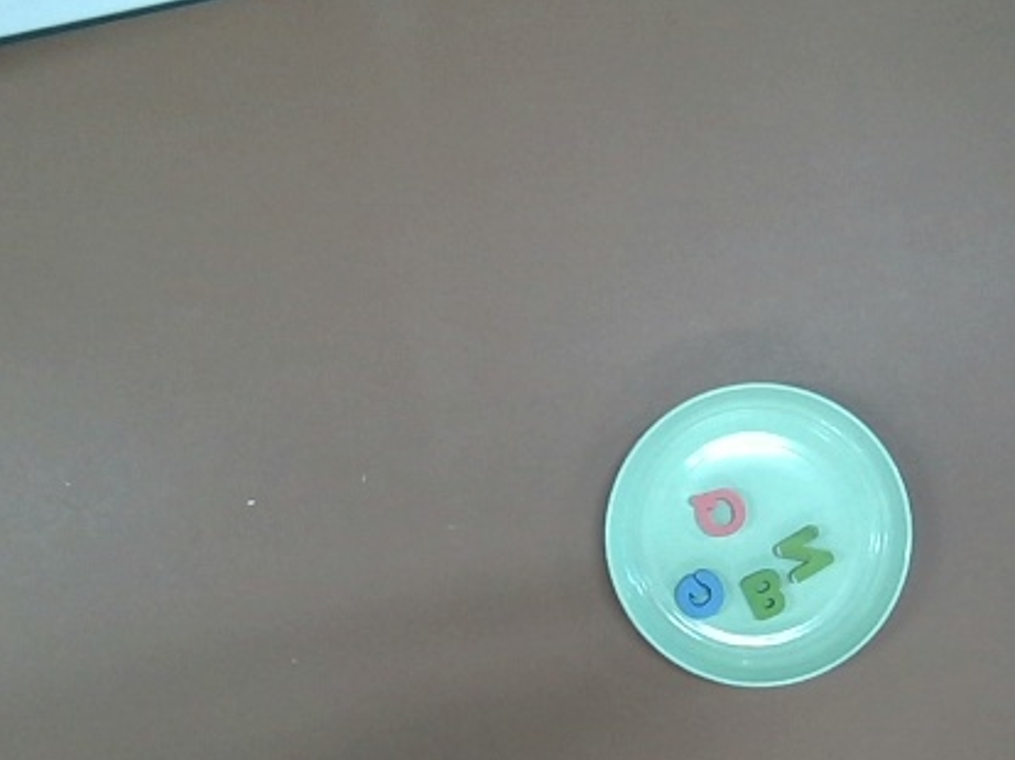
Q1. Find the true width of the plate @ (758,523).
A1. 19.7 cm

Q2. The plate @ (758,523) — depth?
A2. 63.6 cm

